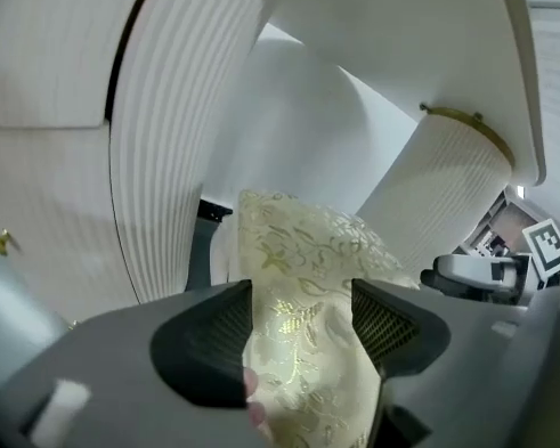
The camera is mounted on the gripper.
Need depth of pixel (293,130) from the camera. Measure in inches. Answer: It's about 21.5 inches away.
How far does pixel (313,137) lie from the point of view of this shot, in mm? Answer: 564 millimeters from the camera.
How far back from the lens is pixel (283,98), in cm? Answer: It's about 47.2 centimeters away.
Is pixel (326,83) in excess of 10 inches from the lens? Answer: Yep
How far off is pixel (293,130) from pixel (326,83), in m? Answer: 0.197 meters or so.
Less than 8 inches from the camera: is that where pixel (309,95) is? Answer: Nope
